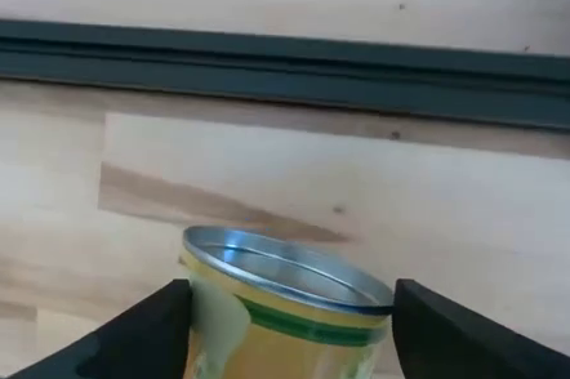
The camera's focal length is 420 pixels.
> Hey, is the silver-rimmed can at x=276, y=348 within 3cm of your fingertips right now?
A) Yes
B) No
A
